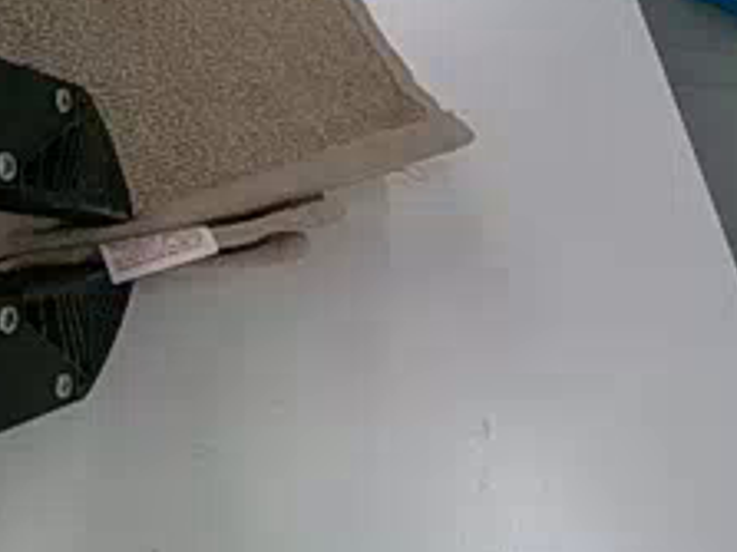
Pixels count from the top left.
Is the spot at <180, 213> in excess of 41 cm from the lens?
Nope

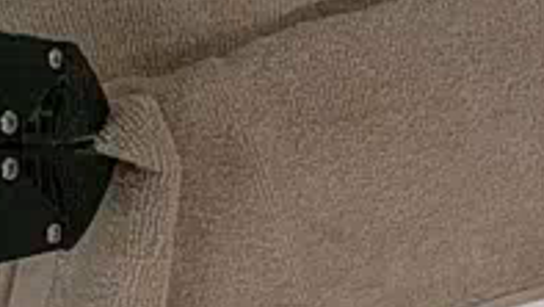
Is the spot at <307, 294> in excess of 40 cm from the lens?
Nope

